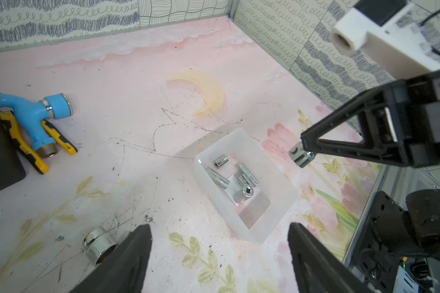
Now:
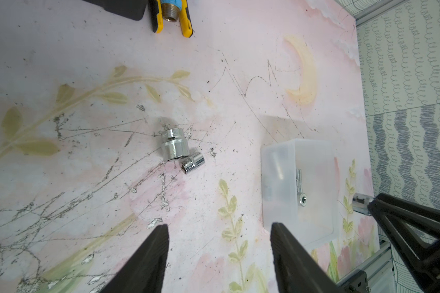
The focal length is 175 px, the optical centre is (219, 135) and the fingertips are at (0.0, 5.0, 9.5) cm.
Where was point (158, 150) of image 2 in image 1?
[91, 261]
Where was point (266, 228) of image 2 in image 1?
[242, 238]
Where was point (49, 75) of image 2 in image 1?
out of view
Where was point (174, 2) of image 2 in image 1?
[42, 143]
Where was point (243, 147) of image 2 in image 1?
[176, 190]
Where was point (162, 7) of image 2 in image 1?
[38, 153]
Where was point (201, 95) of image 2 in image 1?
[112, 183]
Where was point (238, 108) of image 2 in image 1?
[153, 164]
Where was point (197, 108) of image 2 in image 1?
[113, 196]
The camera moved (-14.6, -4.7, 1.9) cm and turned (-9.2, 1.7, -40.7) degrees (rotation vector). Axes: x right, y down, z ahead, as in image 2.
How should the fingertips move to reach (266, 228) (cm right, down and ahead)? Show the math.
In image 1: (242, 238)
Lens distortion: small
Without the rotation = (242, 238) rotated by (9.2, -1.7, 40.7) degrees = (177, 195)
Parallax in x = 177 - 266 = -89 px
Pixels from centre = 177 - 219 = -42 px
Depth = (focal length * move right - pixels from centre * move ahead) / parallax = (175 * (-14.6) - (-42) * 1.9) / (-89) = (-2555 - (-79.8)) / (-89) = -2475.2 / (-89) = 27.8 cm
Right of the camera ≈ 7.5 cm
Down from the camera ≈ 13.9 cm
From the fingertips = (right, down, depth) - fingertips = (7.5, 13.9, 27.8) - (0.0, 5.0, 9.5) = (7.5, 8.9, 18.3) cm
Would the fingertips close on that exact spot? no
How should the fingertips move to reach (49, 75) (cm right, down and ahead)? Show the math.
In image 1: out of view, so can't triangulate
Estimated depth ≈ 17.1 cm
Right of the camera ≈ -16.7 cm
Down from the camera ≈ -5.5 cm
From the fingertips = (right, down, depth) - fingertips = (-16.7, -5.5, 17.1) - (0.0, 5.0, 9.5) = (-16.7, -10.5, 7.6) cm
Would the fingertips close on that exact spot? no
